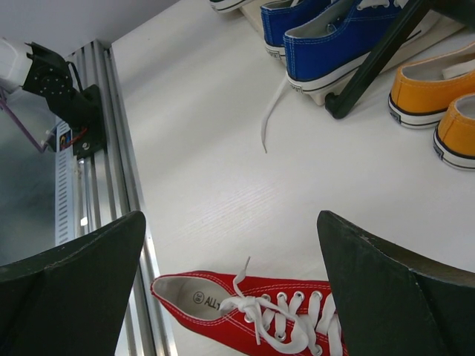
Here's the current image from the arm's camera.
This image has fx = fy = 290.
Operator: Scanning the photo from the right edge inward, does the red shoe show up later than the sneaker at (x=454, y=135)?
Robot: Yes.
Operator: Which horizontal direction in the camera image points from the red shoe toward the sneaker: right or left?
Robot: Right.
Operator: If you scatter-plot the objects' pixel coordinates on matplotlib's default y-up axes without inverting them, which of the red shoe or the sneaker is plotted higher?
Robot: The red shoe.
